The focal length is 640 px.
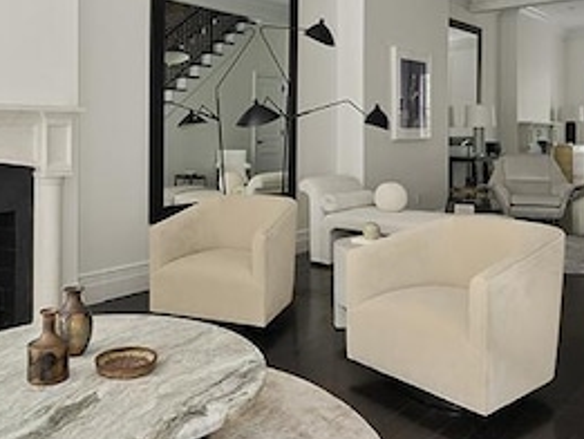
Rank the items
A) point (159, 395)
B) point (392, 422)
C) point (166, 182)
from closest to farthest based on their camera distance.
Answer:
1. point (159, 395)
2. point (392, 422)
3. point (166, 182)

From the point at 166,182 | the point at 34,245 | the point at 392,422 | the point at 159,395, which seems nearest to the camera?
the point at 159,395

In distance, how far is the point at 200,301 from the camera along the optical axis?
3.87 metres

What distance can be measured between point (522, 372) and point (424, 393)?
0.46m

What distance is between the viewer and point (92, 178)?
4.32 m

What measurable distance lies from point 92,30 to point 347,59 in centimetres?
309

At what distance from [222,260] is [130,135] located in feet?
4.18

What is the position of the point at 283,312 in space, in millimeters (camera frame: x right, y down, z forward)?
(-72, 590, 4340)

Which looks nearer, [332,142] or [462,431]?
[462,431]

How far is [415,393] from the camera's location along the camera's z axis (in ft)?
10.3

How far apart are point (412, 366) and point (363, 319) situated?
33cm

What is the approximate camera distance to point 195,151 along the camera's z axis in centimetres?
507

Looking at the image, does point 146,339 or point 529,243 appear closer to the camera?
point 146,339

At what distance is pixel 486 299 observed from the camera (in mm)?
2661

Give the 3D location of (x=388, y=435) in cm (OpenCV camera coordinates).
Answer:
(37, 84, 271)

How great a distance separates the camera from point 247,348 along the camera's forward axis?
2.32 metres

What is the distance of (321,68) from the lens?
6.35 metres

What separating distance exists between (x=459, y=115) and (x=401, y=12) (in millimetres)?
3209

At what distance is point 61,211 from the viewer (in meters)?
3.89

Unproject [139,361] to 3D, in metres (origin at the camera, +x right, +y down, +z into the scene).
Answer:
(-0.49, 0.44, 2.10)

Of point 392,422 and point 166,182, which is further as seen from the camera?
point 166,182

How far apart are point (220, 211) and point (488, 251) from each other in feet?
5.97

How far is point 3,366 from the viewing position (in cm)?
210
